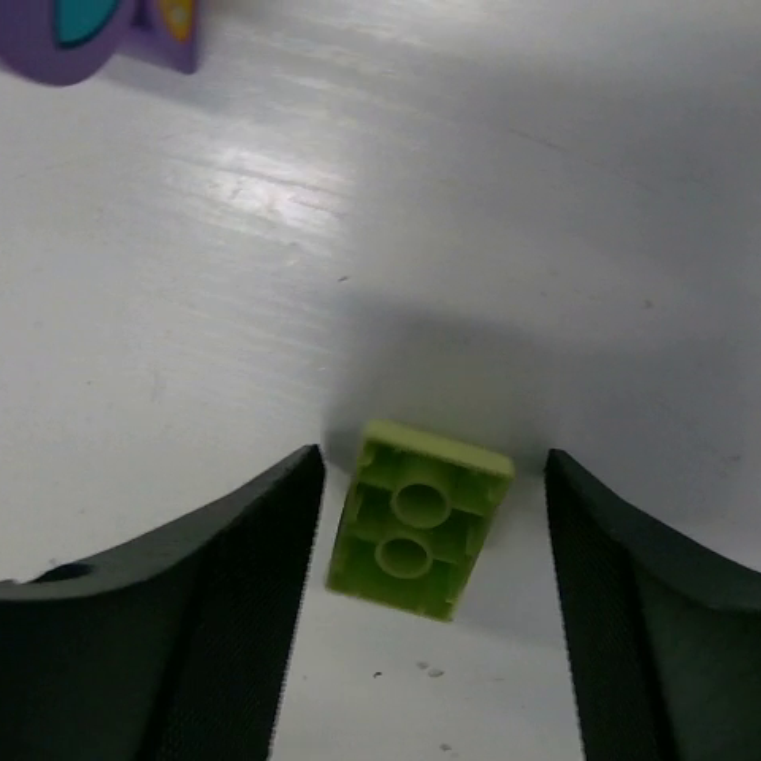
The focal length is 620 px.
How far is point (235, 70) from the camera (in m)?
0.115
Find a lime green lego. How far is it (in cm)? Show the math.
Location: (424, 498)
Edge pixels: (346, 501), (482, 540)
Size in pixels = √((482 − 346)² + (540 − 501)²) = 141 px
Physical size ≈ 3.2 cm
Depth = focal length × physical size / size in pixels = 620 × 3.2 / 141 = 14.1 cm
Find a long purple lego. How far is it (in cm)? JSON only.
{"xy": [16, 30], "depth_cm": 7.8}
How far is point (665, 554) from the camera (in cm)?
8.6
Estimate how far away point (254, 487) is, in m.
0.114
